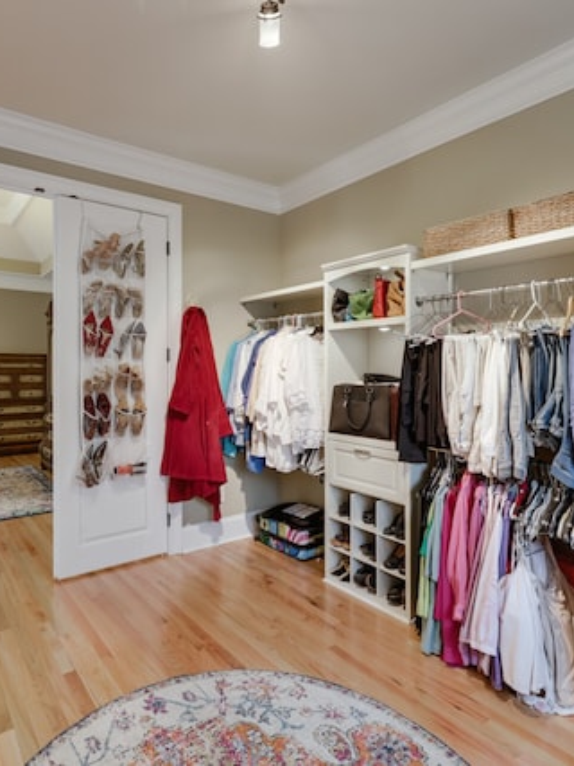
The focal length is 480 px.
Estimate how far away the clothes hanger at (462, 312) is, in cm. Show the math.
Edges: (432, 325), (489, 325)
Physical size ≈ 29.6 cm
Apparent size = 489 − 432 = 57 px
Distance from the camera = focal length × physical size ÷ apparent size = 480 × 29.6 ÷ 57 = 249.3 cm
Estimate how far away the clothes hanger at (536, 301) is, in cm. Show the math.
Edges: (546, 282), (522, 328)
Physical size ≈ 24.8 cm
Apparent size = √((546 − 522)² + (328 − 282)²) = 52 px
Distance from the camera = focal length × physical size ÷ apparent size = 480 × 24.8 ÷ 52 = 228.9 cm
